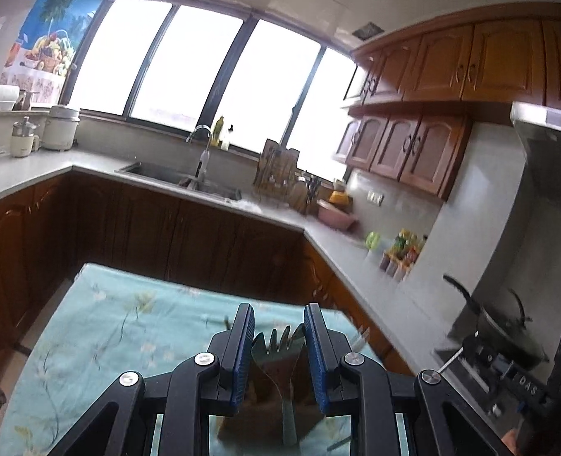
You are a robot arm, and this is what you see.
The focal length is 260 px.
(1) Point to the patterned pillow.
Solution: not found
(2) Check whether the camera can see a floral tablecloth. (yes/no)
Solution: yes
